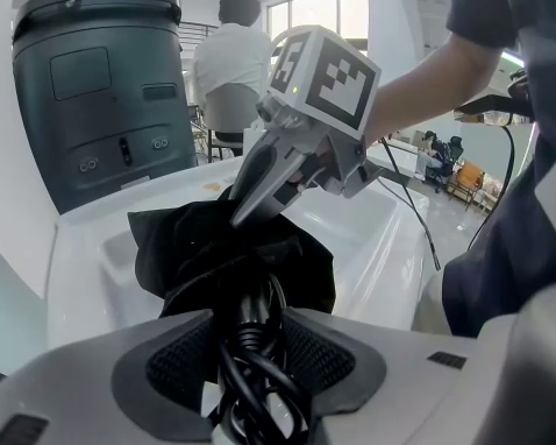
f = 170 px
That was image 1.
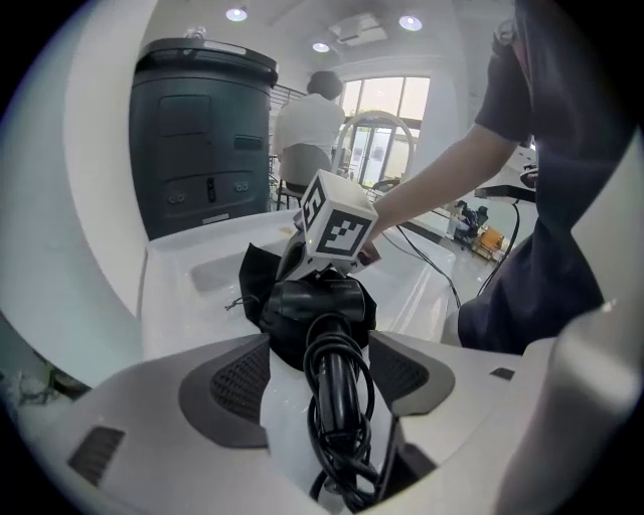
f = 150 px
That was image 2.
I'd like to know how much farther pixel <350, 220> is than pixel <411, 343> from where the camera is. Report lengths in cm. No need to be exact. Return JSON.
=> {"result_cm": 8}
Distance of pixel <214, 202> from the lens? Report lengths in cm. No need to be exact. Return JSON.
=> {"result_cm": 46}
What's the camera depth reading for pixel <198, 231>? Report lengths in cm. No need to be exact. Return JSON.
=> {"result_cm": 29}
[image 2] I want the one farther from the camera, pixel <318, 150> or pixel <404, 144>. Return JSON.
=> {"result": "pixel <404, 144>"}
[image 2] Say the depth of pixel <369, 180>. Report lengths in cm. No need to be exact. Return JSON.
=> {"result_cm": 516}
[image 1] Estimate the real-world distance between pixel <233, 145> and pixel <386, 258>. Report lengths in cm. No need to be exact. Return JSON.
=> {"result_cm": 104}
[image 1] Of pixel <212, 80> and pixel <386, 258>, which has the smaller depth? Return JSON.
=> {"result": "pixel <386, 258>"}
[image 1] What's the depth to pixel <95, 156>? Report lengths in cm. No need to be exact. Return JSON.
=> {"result_cm": 31}
